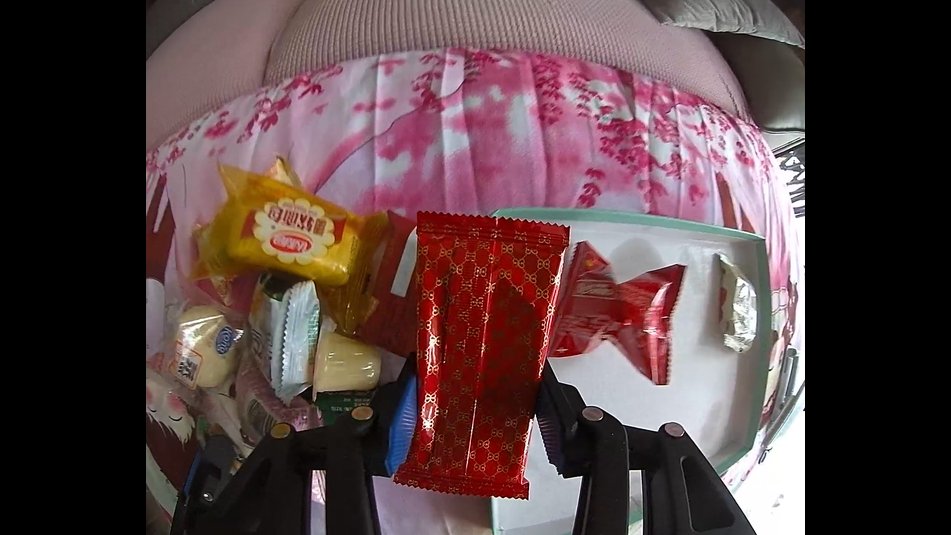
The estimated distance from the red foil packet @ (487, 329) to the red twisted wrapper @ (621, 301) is 7.3 cm.
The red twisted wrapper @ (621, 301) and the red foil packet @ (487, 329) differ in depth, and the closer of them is the red foil packet.
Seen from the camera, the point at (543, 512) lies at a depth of 15.4 cm.
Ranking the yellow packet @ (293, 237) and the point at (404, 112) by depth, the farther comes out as the point at (404, 112).
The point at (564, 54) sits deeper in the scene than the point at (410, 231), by 6.6 cm.
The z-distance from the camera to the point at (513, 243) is 10.3 cm.
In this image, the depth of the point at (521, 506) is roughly 15.4 cm.
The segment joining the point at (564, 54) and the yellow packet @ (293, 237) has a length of 28.4 cm.
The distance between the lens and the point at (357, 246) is 14.4 cm.
